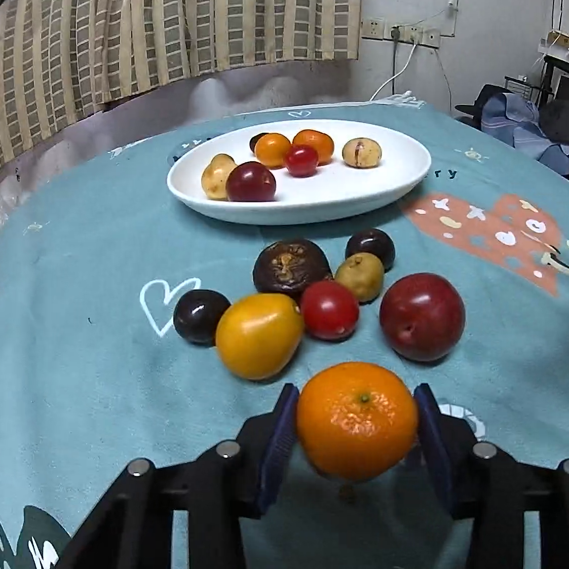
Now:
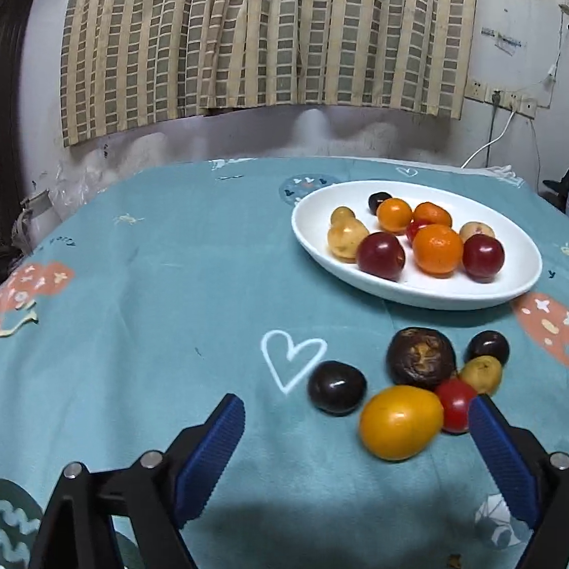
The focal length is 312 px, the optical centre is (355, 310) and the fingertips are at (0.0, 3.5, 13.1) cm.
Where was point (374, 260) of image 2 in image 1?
[241, 190]
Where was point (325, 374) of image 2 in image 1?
[187, 305]
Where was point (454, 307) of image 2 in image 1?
[330, 216]
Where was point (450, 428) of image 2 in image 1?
[322, 334]
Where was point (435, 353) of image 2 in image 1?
[299, 259]
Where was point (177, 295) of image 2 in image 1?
[73, 278]
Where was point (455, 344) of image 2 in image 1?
[329, 250]
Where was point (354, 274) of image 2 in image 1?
[224, 207]
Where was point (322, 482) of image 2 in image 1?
[195, 415]
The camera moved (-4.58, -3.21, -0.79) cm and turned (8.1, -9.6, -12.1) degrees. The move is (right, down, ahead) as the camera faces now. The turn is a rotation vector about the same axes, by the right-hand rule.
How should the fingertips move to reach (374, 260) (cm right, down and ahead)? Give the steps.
Match in image 1: (241, 190)
Lens distortion: too large to triangulate
Estimated depth ~ 23.7 cm
Right of the camera = (x - centre x) * depth / focal length = (374 - 355) * 23.7 / 312 = 1.4 cm
Down from the camera = (y - centre y) * depth / focal length = (260 - 310) * 23.7 / 312 = -3.8 cm
Offset = (right, down, depth) - fingertips = (1.4, -3.8, 23.7) - (0.0, 3.5, 13.1) = (1.4, -7.3, 10.6) cm
Between the fingers? no
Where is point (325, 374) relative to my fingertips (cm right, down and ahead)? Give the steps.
Match in image 1: (187, 305)
Lens distortion: too large to triangulate
Estimated depth ~ 16.2 cm
Right of the camera = (x - centre x) * depth / focal length = (325 - 355) * 16.2 / 312 = -1.6 cm
Down from the camera = (y - centre y) * depth / focal length = (374 - 310) * 16.2 / 312 = 3.3 cm
Offset = (right, down, depth) - fingertips = (-1.6, 3.3, 16.2) - (0.0, 3.5, 13.1) = (-1.6, -0.2, 3.1) cm
Between the fingers? no
